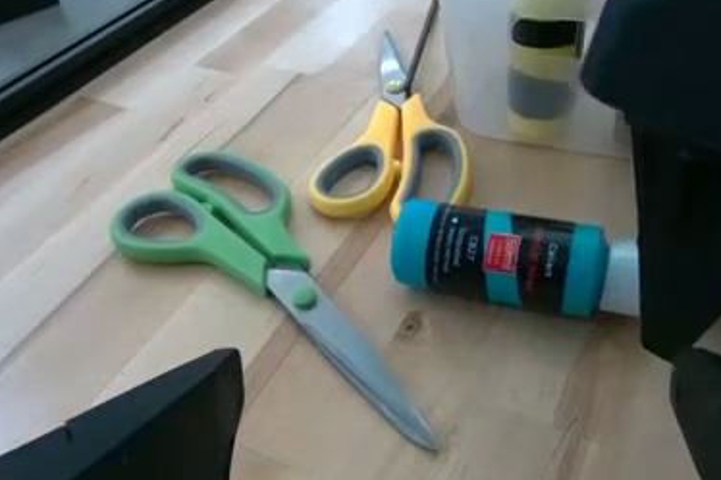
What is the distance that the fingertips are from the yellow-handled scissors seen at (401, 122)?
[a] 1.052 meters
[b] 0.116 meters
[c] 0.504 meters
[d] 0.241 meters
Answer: d
